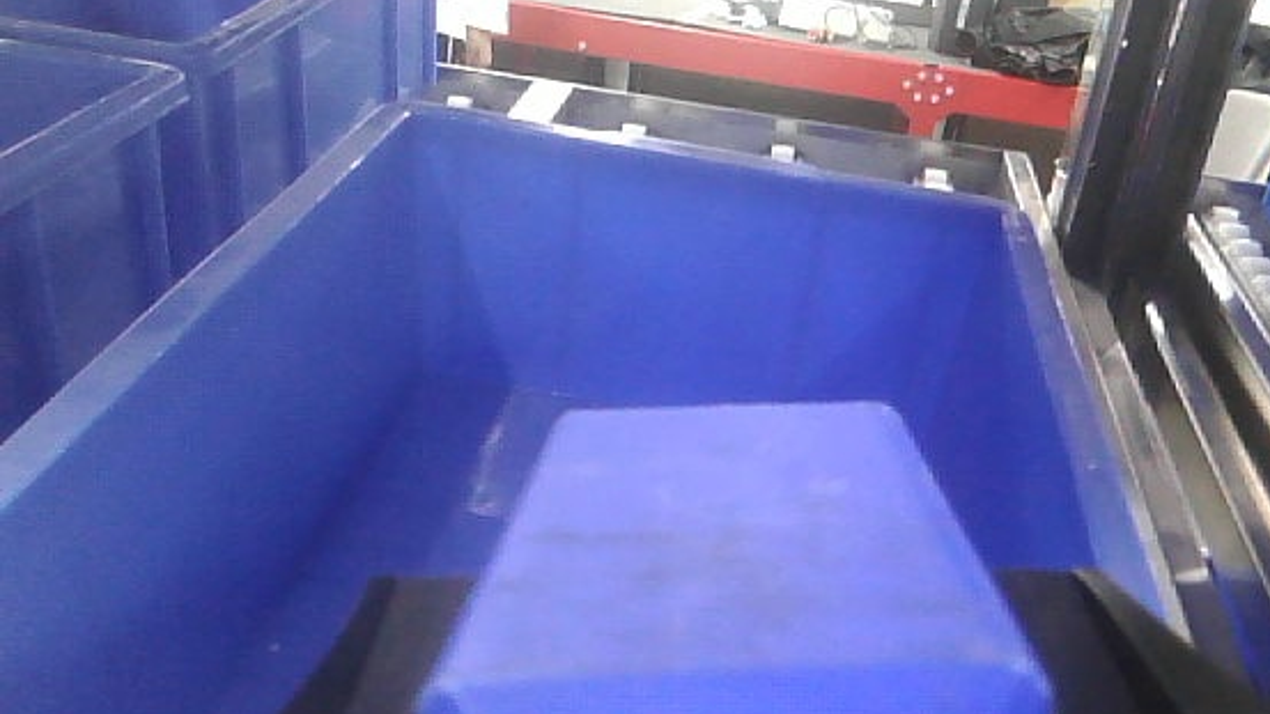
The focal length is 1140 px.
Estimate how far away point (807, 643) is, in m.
0.075
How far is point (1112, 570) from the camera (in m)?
0.373
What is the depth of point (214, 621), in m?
0.463
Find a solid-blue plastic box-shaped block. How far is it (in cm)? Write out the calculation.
Position in the image: (738, 689)
Opposite edges: (439, 666), (1036, 666)
Span in pixels = 1036 − 439 = 597 px
Physical span ≈ 3.8 cm
Distance from the camera = focal length × physical span / span in pixels = 1140 × 3.8 / 597 = 7.3 cm
